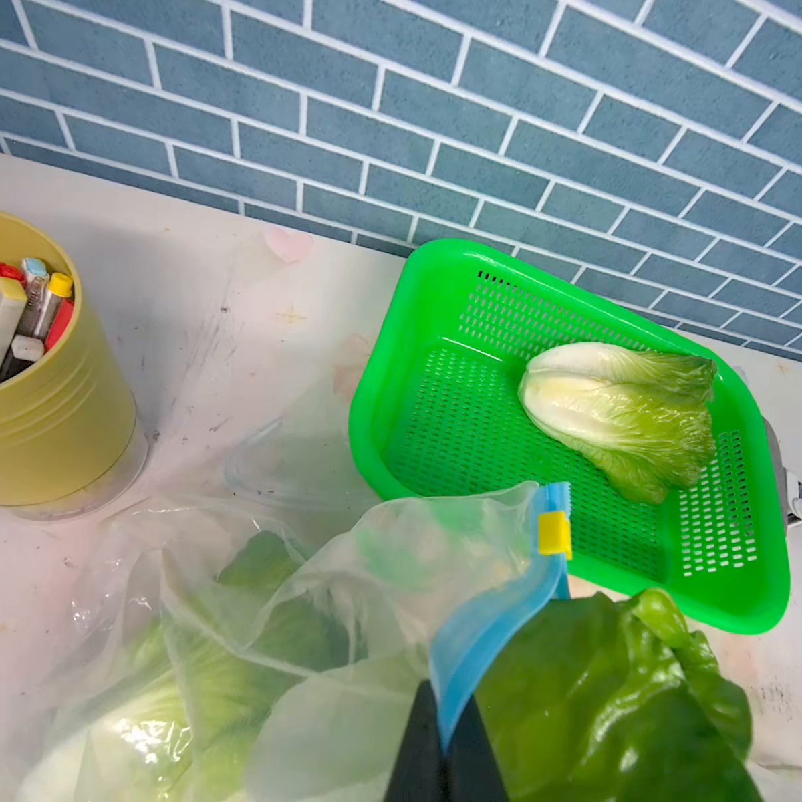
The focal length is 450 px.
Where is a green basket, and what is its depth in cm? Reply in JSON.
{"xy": [446, 436], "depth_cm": 43.5}
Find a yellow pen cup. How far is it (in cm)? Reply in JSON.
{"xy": [37, 446], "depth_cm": 23.8}
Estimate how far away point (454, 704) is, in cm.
8.1
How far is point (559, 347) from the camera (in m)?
0.425
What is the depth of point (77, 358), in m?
0.229
